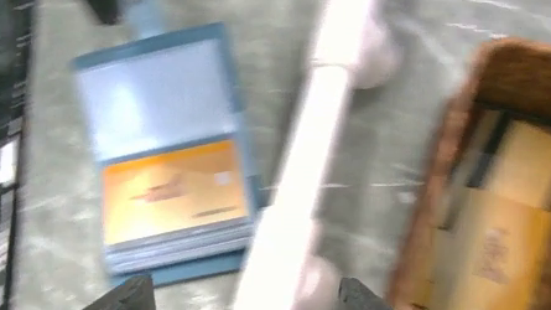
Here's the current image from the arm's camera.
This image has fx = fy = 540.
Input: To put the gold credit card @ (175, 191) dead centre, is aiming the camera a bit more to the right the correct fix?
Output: no
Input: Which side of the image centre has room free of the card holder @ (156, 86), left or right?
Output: right
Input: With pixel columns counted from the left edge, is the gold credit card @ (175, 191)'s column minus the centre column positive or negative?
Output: negative
